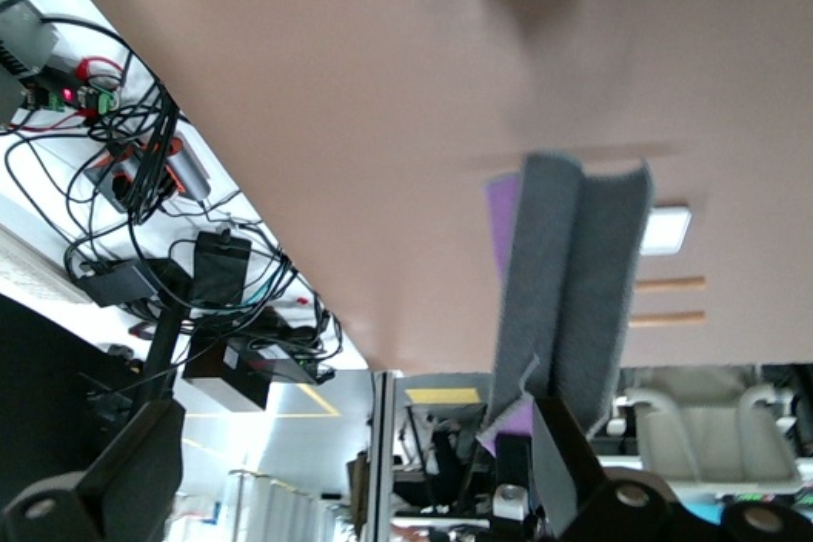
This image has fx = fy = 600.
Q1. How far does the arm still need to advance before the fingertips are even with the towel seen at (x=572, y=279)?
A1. 13.1 centimetres

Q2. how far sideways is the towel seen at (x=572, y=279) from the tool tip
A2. right: 9.8 centimetres

